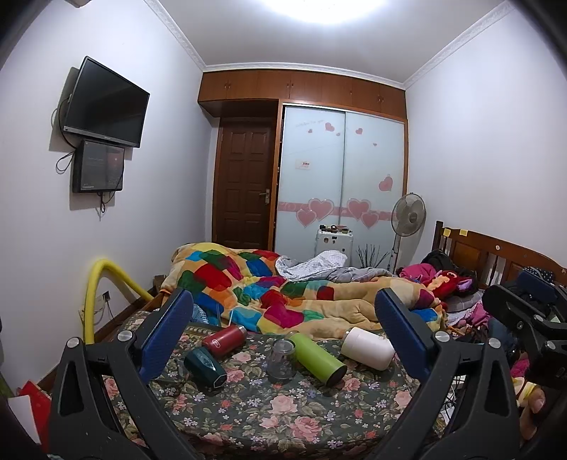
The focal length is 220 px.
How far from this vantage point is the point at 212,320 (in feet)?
2.485

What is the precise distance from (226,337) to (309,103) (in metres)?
2.407

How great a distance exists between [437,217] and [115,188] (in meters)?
2.570

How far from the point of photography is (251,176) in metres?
2.955

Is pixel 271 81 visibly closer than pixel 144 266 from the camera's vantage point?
No

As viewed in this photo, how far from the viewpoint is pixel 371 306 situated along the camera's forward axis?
84.8cm

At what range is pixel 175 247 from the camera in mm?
2188

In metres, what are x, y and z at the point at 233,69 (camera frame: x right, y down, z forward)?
(-0.615, -1.938, 2.093)

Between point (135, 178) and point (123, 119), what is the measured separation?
49.4 cm

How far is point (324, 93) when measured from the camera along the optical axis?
2135 millimetres

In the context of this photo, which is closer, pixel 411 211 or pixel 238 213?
pixel 411 211

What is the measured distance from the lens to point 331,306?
89.8 centimetres

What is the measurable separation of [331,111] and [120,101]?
6.944 feet

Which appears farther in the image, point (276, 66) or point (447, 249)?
point (276, 66)

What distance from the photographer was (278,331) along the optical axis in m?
0.730

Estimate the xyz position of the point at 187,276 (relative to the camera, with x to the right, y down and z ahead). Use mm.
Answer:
(-453, 227, 932)

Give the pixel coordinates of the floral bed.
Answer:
(283, 417)

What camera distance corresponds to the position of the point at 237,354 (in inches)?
19.59
